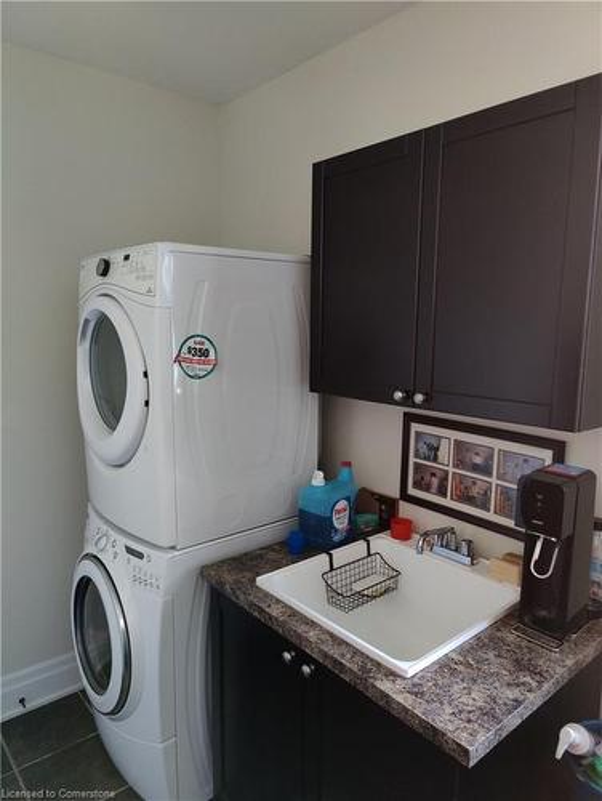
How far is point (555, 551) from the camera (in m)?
1.225
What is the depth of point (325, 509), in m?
1.803
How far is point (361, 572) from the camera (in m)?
1.670
